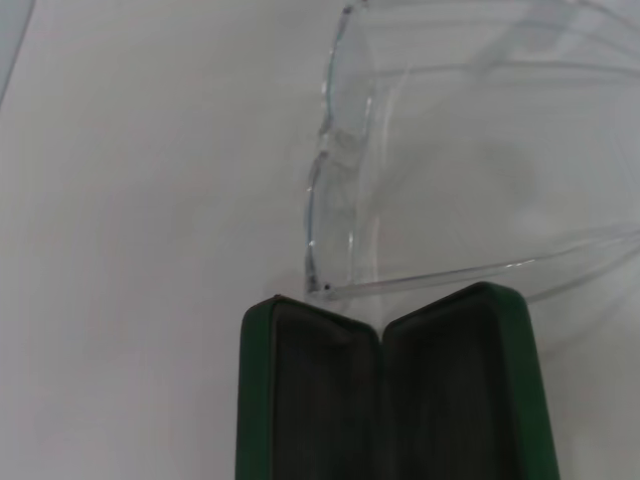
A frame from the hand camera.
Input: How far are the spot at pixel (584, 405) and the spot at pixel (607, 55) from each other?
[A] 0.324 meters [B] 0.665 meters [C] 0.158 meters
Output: C
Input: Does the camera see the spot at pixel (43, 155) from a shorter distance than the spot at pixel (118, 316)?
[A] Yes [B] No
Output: B
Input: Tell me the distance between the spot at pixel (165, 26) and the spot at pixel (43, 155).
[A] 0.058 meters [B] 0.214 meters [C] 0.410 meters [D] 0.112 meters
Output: D
